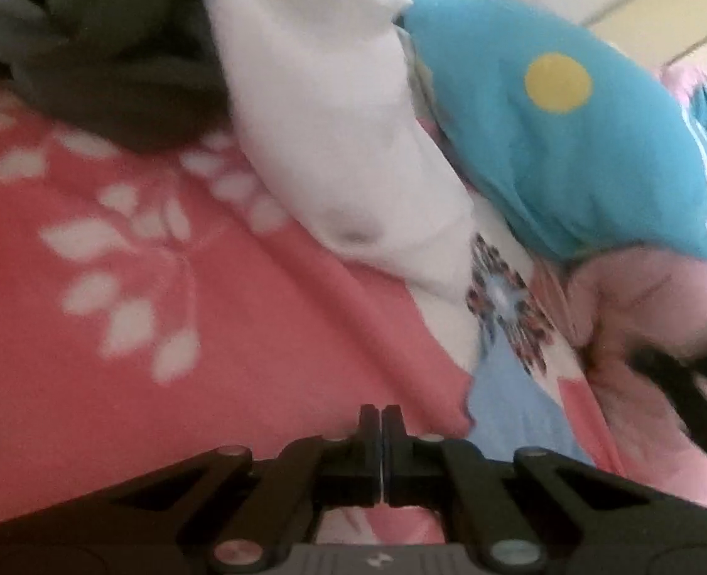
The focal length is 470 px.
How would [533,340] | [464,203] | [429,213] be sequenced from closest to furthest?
1. [429,213]
2. [464,203]
3. [533,340]

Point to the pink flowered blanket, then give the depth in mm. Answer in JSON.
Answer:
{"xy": [58, 316], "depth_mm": 101}

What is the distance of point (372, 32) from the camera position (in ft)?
0.725

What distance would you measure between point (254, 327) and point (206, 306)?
18 millimetres

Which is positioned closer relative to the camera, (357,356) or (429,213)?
(357,356)

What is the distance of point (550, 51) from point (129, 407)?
40.5 cm

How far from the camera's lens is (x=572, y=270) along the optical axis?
41.4 cm

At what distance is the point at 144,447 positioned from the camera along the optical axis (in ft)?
0.333

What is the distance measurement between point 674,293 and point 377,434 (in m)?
0.346

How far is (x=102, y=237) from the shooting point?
0.123m

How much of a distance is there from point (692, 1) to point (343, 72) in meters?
2.245

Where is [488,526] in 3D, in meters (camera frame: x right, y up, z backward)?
(0.021, -0.037, -0.063)

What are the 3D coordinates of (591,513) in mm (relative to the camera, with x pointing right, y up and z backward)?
(39, -37, -63)

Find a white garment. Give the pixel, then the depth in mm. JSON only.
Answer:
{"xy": [335, 126], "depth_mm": 164}

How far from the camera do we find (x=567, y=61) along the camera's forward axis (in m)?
0.339

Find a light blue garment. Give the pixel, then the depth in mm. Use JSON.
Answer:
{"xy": [505, 403], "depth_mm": 258}

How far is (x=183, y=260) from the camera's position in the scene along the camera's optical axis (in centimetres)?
14.3

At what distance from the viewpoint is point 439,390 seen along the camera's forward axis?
204 mm

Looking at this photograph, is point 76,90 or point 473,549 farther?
point 76,90

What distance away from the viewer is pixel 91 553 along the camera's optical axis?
5.3cm
